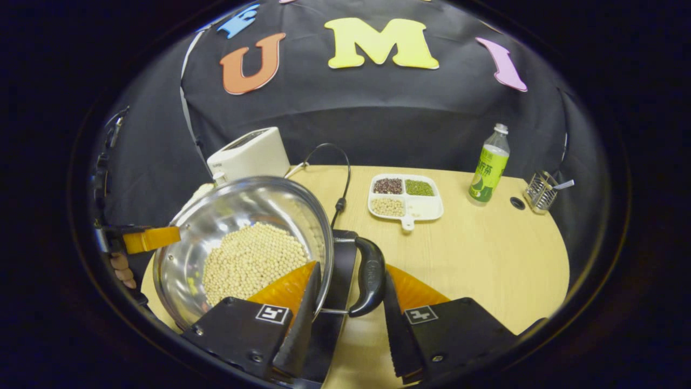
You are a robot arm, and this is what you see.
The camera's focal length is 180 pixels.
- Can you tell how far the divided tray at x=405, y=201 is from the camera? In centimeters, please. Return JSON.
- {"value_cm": 35.2}
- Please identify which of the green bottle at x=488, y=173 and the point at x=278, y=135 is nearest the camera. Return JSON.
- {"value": "green bottle at x=488, y=173"}
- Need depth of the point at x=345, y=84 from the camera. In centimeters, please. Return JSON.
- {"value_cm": 44.9}
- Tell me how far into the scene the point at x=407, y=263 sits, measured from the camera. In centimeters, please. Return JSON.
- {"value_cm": 25.6}
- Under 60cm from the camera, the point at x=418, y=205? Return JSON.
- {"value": true}
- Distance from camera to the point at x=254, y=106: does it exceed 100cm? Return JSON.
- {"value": false}
